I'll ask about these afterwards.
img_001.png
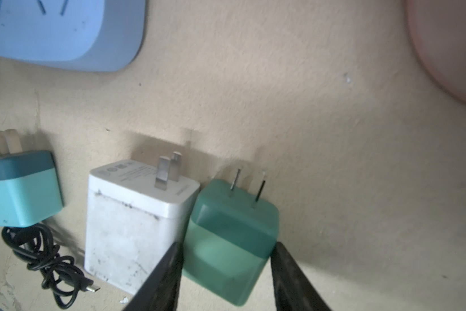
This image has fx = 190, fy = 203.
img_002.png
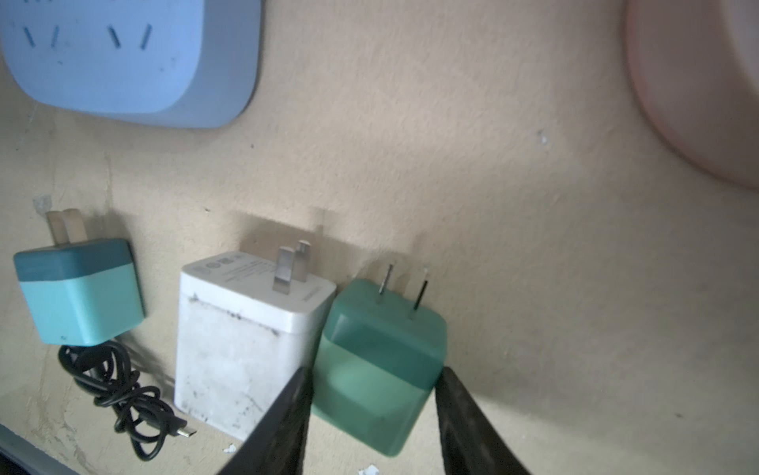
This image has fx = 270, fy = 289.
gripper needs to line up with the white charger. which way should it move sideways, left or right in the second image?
left
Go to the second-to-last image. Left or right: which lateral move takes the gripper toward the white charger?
left
